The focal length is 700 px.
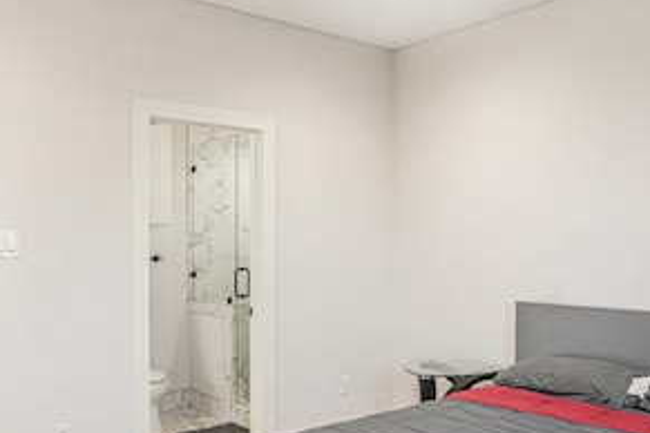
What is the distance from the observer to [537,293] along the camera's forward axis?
3996 millimetres

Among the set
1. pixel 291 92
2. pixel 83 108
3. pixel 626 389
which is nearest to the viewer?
pixel 626 389

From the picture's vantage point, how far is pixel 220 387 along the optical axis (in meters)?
5.38

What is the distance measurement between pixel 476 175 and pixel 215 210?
2.18 metres

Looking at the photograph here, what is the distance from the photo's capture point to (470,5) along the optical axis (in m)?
4.08

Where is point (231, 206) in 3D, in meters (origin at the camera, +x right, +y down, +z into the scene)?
(-0.70, -0.07, 5.45)

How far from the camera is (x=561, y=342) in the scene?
12.3 ft

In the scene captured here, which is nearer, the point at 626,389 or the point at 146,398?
the point at 626,389

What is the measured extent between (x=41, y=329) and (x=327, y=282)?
178cm

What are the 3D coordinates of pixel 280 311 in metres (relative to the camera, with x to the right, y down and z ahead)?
(-0.27, 0.60, 4.38)

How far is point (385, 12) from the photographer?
13.9 ft

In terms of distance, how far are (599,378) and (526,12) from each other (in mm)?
2167

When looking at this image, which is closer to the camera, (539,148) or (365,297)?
(539,148)

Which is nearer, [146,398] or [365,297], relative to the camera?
[146,398]

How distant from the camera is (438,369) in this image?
409cm

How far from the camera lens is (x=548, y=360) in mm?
3518

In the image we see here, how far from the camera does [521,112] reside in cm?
414

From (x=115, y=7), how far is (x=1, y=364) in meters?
1.88

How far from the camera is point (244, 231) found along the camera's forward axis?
533 centimetres

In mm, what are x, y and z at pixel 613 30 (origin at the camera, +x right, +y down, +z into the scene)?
(1524, -979, 3672)

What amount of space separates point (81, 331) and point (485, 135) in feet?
8.49

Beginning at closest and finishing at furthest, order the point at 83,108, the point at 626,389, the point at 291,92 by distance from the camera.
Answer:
the point at 626,389
the point at 83,108
the point at 291,92

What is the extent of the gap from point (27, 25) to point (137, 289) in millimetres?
1394
